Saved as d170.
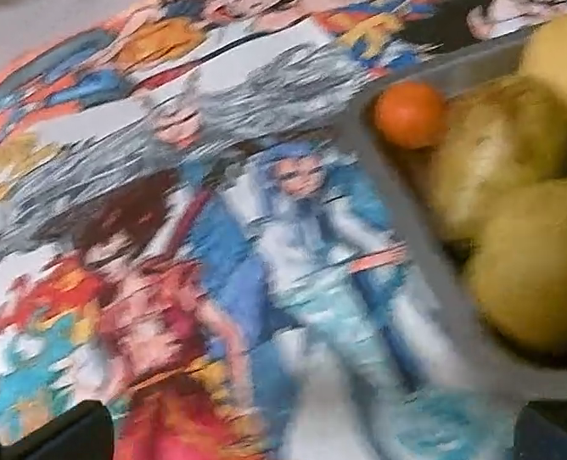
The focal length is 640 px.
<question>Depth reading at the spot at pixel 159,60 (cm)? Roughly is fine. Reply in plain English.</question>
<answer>About 44 cm.</answer>
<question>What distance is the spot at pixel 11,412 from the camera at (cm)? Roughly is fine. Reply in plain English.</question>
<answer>I'd say 24 cm.</answer>
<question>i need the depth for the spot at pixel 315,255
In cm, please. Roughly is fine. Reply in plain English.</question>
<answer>The spot at pixel 315,255 sits about 26 cm away.</answer>
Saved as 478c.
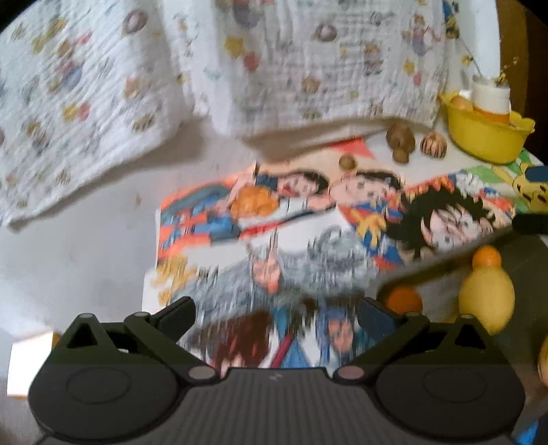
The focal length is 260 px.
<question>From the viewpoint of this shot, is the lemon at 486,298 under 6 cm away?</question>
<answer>no</answer>
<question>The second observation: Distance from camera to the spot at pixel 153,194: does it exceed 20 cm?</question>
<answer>yes</answer>
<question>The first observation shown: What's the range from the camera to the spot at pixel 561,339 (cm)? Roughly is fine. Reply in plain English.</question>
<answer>That's 17 cm.</answer>
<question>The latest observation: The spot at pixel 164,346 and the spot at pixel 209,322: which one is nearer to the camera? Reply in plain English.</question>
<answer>The spot at pixel 164,346 is the nearer one.</answer>
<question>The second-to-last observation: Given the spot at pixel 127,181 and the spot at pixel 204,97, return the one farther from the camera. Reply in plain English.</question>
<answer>The spot at pixel 204,97 is further away.</answer>
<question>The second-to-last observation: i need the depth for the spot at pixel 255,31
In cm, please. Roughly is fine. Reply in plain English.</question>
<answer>It's 44 cm away.</answer>
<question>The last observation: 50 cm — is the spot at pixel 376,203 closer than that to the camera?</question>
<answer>yes</answer>
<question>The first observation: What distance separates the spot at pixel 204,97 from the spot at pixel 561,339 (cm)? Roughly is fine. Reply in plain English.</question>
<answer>I get 27 cm.</answer>
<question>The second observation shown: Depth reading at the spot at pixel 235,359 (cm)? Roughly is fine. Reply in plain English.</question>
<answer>19 cm or so.</answer>
